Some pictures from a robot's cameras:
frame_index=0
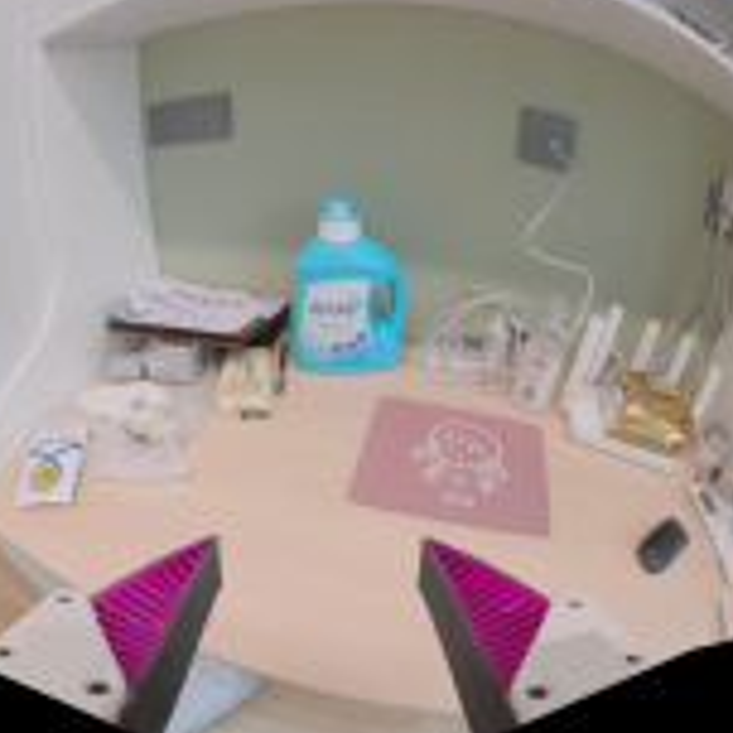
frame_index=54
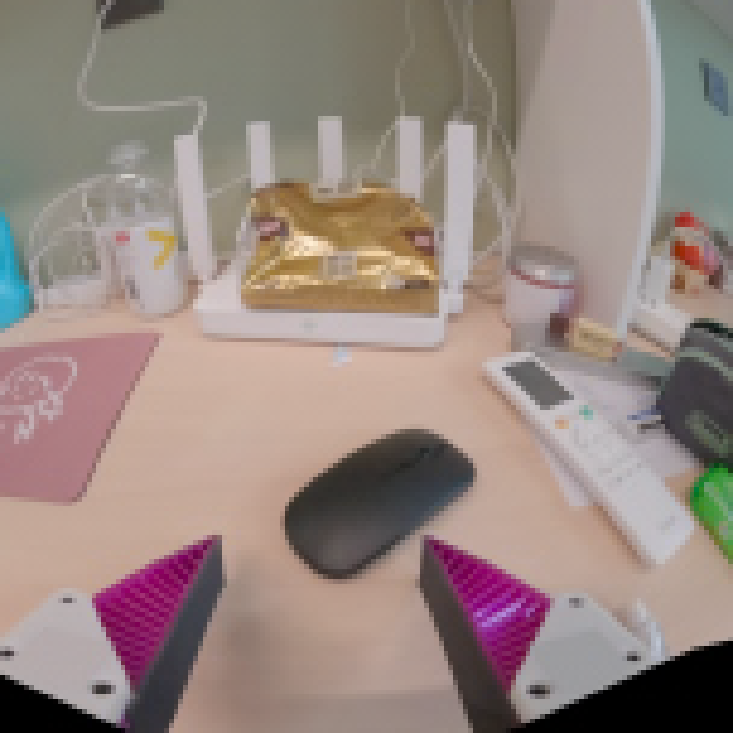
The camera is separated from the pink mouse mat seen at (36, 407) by eleven inches.
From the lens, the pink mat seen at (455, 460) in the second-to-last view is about twenty-two inches away.
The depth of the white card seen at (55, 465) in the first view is eighteen inches.
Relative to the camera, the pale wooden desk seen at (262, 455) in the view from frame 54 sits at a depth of ten inches.
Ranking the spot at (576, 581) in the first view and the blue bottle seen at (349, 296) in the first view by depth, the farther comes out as the blue bottle seen at (349, 296) in the first view.
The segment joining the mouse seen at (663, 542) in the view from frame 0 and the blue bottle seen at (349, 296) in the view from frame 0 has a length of twenty-three inches.
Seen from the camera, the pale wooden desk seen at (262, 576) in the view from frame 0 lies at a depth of fifteen inches.
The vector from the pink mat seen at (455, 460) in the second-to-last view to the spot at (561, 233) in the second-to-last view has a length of sixteen inches.
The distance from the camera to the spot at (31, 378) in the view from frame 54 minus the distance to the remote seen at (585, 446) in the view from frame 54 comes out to three inches.
